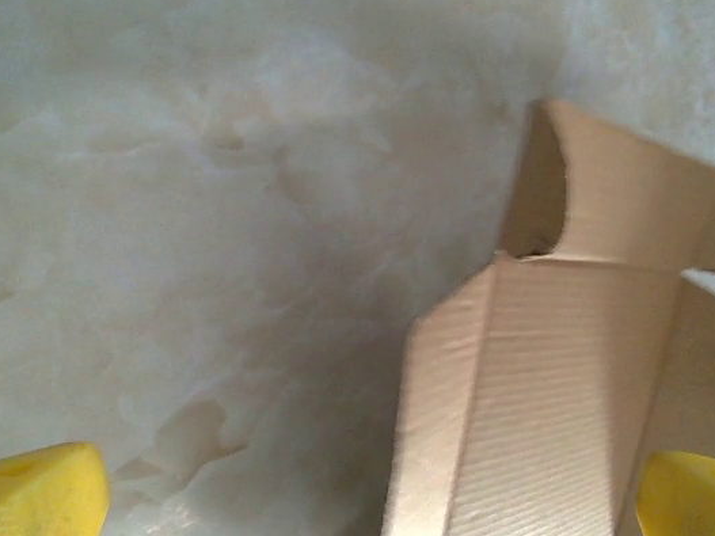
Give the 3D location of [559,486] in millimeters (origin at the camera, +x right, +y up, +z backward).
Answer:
(84, -91, -217)

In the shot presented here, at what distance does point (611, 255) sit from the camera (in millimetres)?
200

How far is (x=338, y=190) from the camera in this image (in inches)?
8.65

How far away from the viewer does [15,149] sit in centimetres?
15.3

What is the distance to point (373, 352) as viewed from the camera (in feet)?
0.77

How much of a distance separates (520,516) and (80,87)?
0.703 ft

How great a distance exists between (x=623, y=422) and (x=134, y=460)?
205mm

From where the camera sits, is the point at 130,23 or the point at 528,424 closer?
the point at 130,23

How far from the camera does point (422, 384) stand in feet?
0.49

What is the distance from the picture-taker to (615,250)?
0.656 ft

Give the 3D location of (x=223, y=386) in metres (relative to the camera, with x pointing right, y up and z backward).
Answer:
(-0.049, -0.043, -0.194)

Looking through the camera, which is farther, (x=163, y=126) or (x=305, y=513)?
(x=305, y=513)

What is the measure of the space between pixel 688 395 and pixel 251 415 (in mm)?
206

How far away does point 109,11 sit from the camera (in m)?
0.17

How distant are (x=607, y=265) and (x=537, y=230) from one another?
0.156 feet

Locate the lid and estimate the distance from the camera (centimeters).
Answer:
(554, 398), 20.2 centimeters

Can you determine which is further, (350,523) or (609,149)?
(350,523)

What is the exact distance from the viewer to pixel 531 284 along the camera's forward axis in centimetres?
18.1
